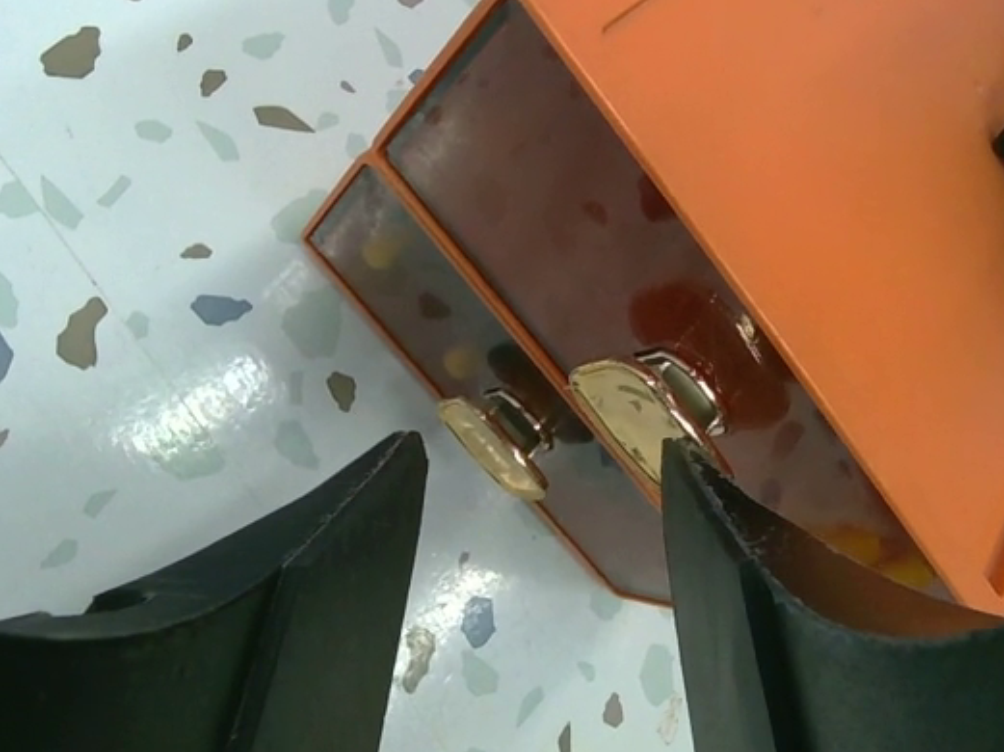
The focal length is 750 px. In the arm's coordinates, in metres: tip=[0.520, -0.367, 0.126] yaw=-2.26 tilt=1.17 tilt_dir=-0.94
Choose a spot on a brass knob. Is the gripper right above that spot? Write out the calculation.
Brass knob: at (500, 434)
Going straight down, the gripper lands at: (384, 478)
Offset right in the image ≈ 0.019 m
Offset up in the image ≈ 0.009 m
Image right, in the arm's axes = (cos(yaw), sin(yaw)) = (cos(-2.26), sin(-2.26)) = (-0.636, -0.772)
Image up, in the arm's axes = (-sin(yaw), cos(yaw)) = (0.772, -0.636)
Move = offset right × image right + offset up × image up = 0.019 × (-0.636, -0.772) + 0.009 × (0.772, -0.636) = (-0.005, -0.020) m
New position = tip + move = (0.520, -0.367) + (-0.005, -0.020) = (0.515, -0.387) m
Length of the move = √((-0.005)² + (-0.020)²) = 0.021 m
Lined up (within 0.02 m)? 0.021 ≥ 0.02, so no
